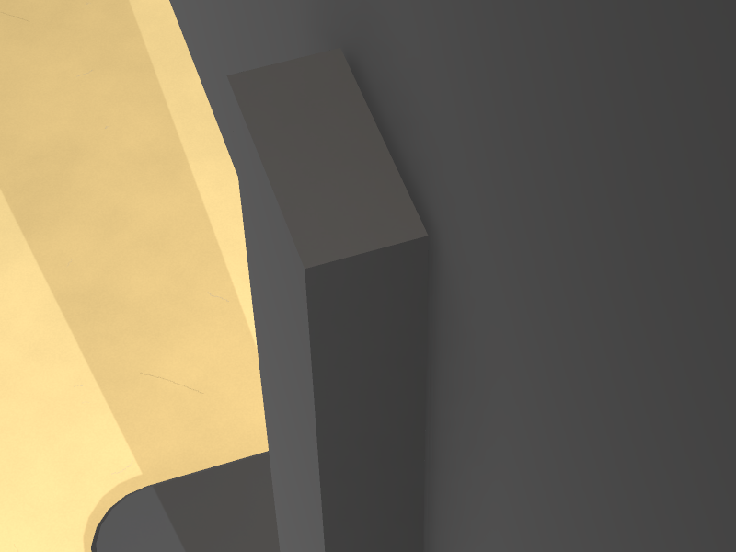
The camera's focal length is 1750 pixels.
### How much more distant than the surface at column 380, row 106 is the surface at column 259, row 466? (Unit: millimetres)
269

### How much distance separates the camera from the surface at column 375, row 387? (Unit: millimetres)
372

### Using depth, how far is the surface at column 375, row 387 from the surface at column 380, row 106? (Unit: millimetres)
60

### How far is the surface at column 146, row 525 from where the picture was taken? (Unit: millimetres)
611

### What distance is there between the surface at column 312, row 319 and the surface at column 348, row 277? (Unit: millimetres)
13

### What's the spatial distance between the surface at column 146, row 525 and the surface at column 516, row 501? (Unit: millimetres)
300

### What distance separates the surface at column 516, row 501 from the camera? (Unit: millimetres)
333

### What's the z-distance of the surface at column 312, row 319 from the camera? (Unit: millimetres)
347

